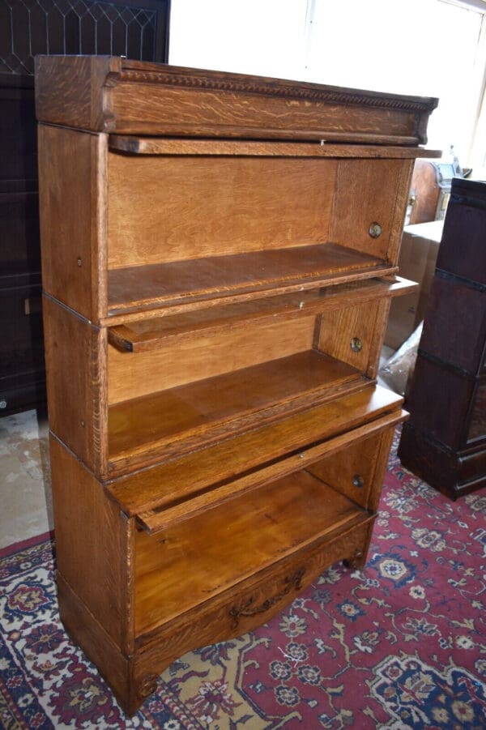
Query: Which object has the greater depth, the bookcase bottom section at <203, 616> or the bookcase top section at <217, 104>?
Result: The bookcase bottom section.
Query: What's the span of the bookcase top section at <217, 104> along its longest direction?
Result: Approximately 0.75 meters.
